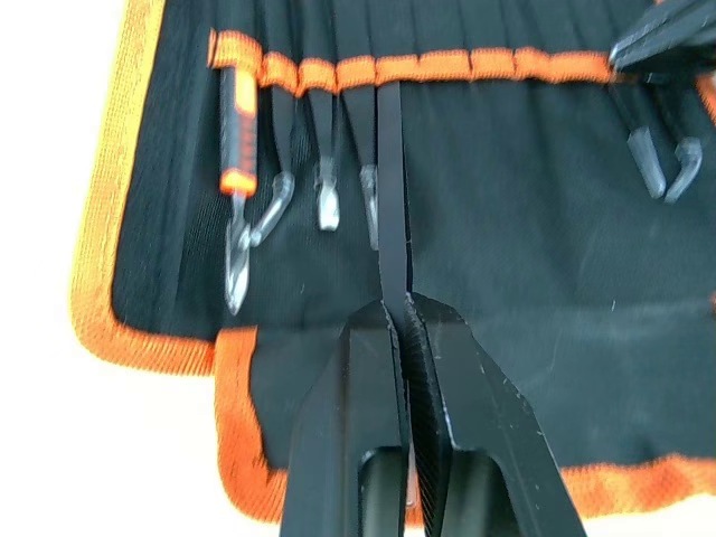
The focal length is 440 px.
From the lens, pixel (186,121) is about 14 centimeters away.
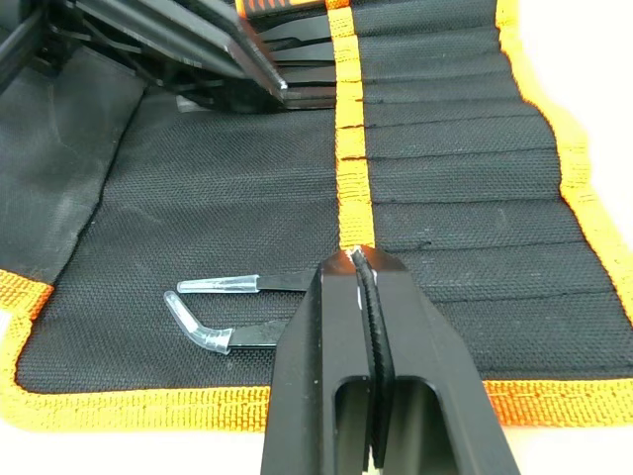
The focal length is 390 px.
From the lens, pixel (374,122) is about 14 centimeters away.
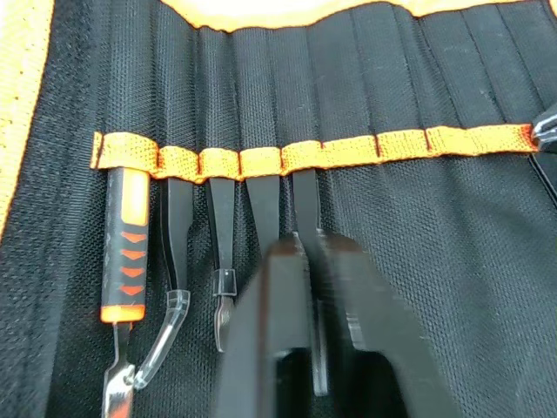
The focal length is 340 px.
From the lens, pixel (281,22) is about 13 centimeters away.
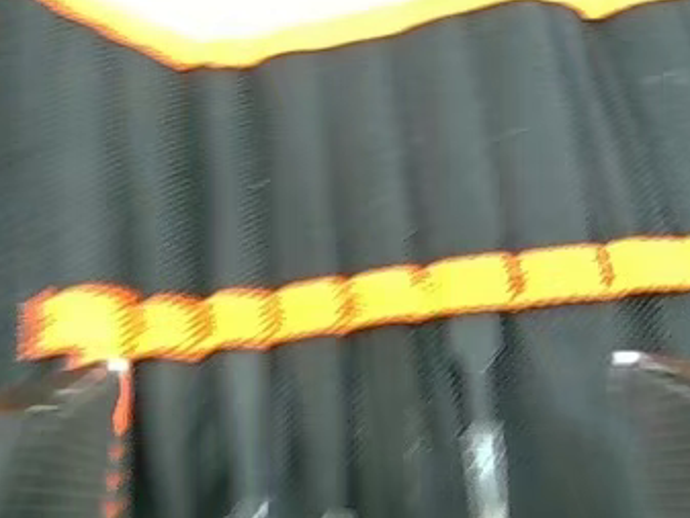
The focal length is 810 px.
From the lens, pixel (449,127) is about 17 centimeters away.
